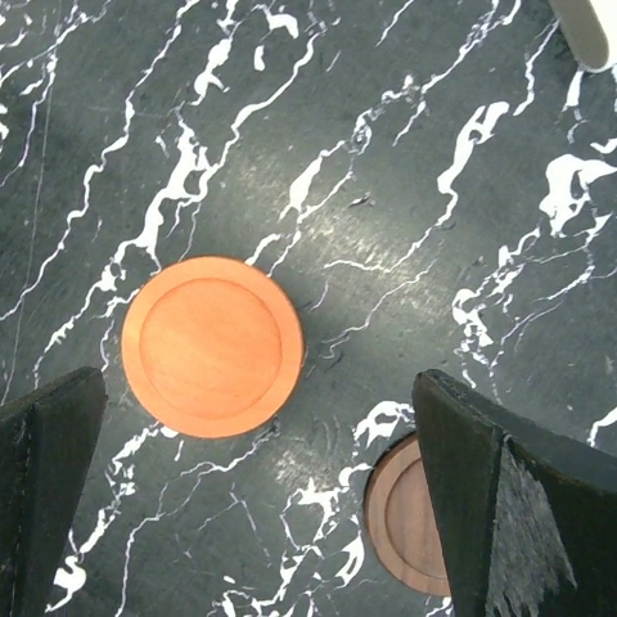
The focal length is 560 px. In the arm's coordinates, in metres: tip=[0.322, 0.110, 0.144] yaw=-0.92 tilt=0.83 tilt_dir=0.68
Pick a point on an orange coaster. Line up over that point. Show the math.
Orange coaster: pixel (212, 350)
Going straight down, the gripper lands at: (271, 338)
Offset right in the picture ~ -0.028 m
Offset up in the picture ~ -0.006 m
Picture right, in the arm's axes = (cos(yaw), sin(yaw)) = (cos(-0.92), sin(-0.92)) = (0.606, -0.796)
Picture up, in the arm's axes = (-sin(yaw), cos(yaw)) = (0.796, 0.606)
Move = offset right * picture right + offset up * picture up = -0.028 * (0.606, -0.796) + (-0.006) * (0.796, 0.606) = (-0.022, 0.019) m
Target = tip + move = (0.322, 0.110) + (-0.022, 0.019) = (0.300, 0.129) m
Distance to move = sqrt((-0.022)**2 + 0.019**2) = 0.029 m
Already lined up (within 0.02 m)? 0.029 >= 0.02, so no
